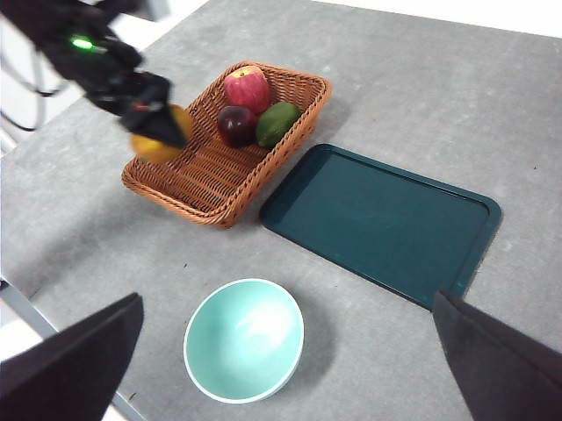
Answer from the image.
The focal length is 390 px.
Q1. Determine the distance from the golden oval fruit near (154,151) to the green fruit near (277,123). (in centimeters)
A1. 17.6

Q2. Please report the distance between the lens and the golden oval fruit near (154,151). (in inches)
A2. 18.2

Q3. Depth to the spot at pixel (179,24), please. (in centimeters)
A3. 91.6

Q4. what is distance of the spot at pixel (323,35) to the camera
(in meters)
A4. 0.773

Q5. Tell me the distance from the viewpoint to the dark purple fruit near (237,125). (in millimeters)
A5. 566

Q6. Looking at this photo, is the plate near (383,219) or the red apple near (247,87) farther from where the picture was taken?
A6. red apple

